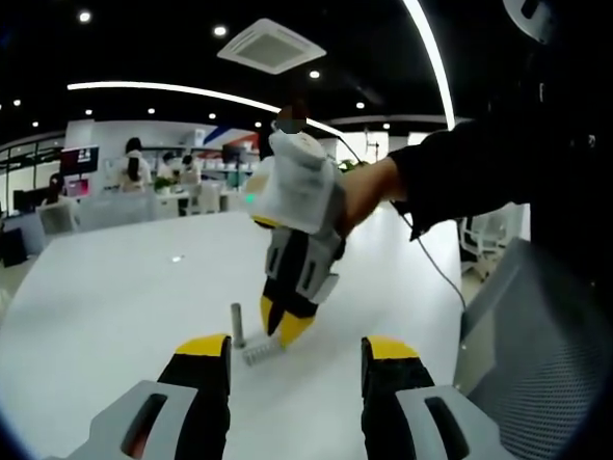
The range from the camera to the point at (246, 330) is 25.8 centimetres.
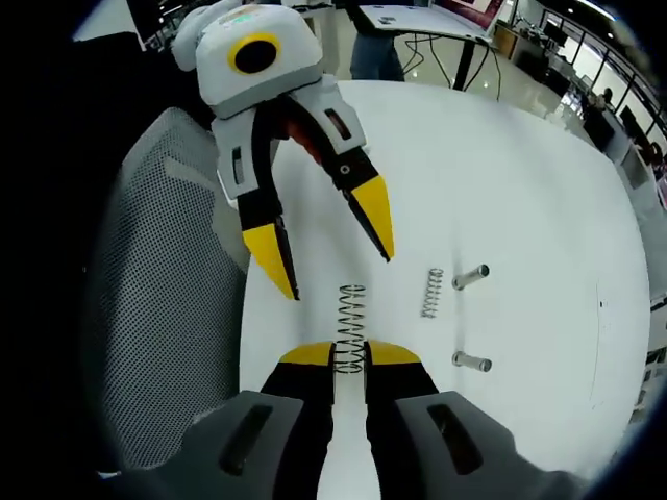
The range from the camera to the point at (258, 243) is 12.2 centimetres.
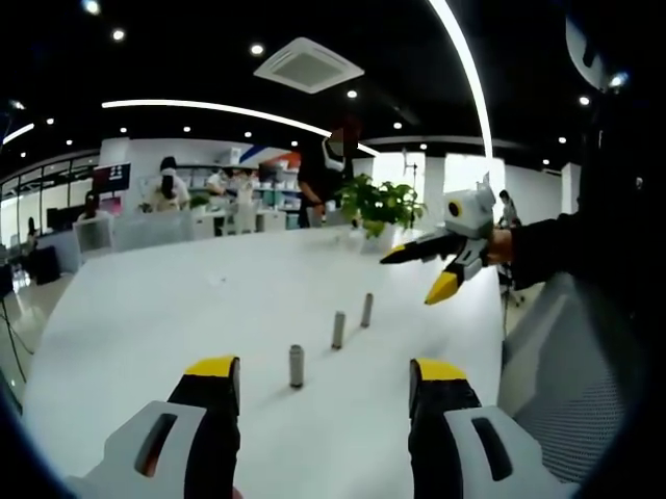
The range from the camera to the point at (234, 215) is 279.1 centimetres.
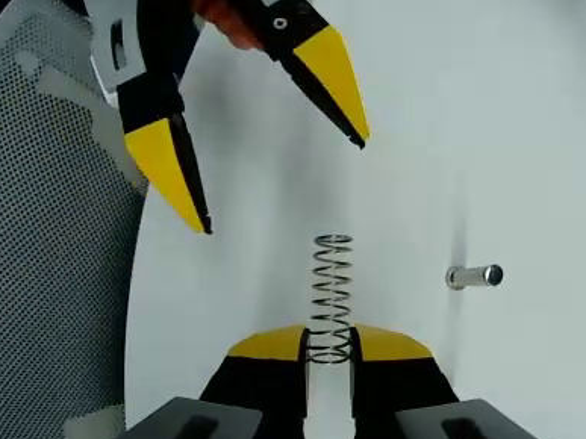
The range from the camera to the point at (464, 239) is 20.0 centimetres.
